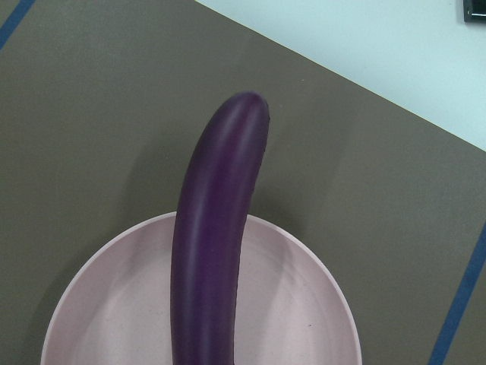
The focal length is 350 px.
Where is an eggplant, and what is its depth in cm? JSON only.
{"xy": [218, 185], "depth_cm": 19.4}
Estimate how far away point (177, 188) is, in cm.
26.2
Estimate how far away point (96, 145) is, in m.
0.27
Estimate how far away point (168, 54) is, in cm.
27.7
